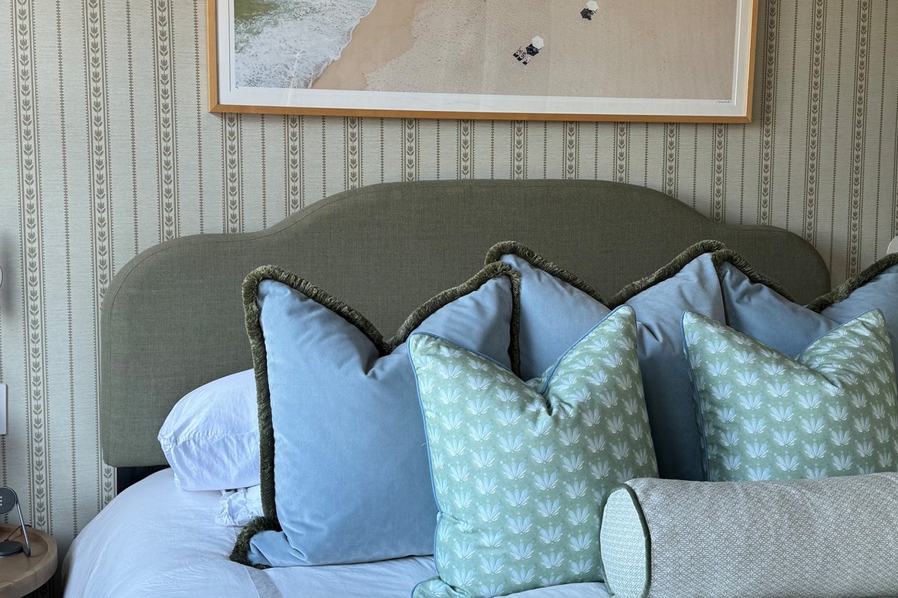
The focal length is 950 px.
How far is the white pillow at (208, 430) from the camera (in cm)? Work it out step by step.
Opposite edges: (227, 375), (226, 489)
Physical size ≈ 21.6 cm
Size in pixels = sqrt((227 - 226)^2 + (489 - 375)^2) = 114 px
Depth = focal length * physical size / size in pixels = 950 * 21.6 / 114 = 180.0 cm
